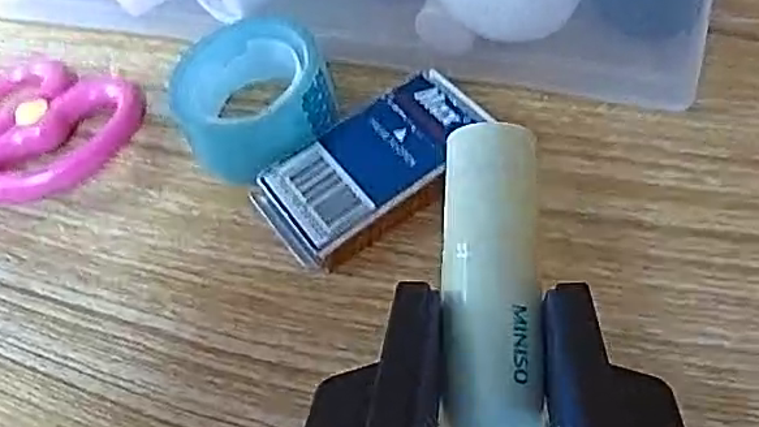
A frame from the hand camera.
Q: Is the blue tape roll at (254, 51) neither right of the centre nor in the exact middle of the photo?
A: yes
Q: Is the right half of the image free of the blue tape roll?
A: yes
